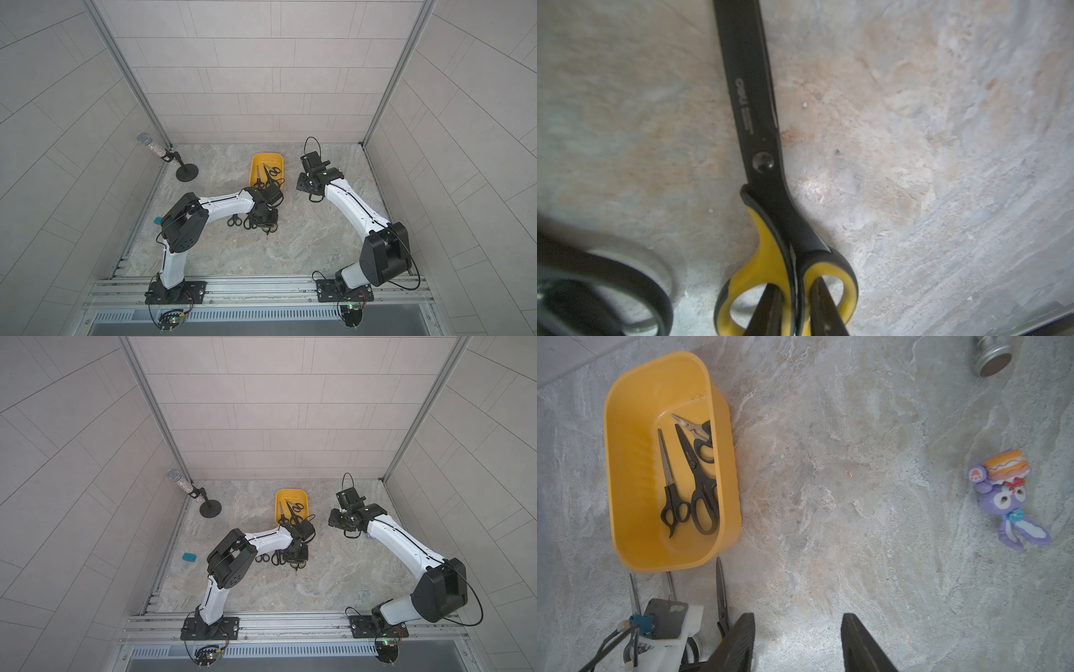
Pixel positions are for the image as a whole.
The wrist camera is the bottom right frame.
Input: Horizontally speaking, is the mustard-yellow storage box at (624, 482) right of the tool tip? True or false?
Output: False.
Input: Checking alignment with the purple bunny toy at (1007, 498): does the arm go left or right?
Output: right
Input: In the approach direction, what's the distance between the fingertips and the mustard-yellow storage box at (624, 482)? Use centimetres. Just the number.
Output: 19.2
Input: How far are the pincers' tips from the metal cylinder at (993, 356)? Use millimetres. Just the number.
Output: 299
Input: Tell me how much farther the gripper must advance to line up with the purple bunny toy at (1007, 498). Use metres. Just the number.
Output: 0.111
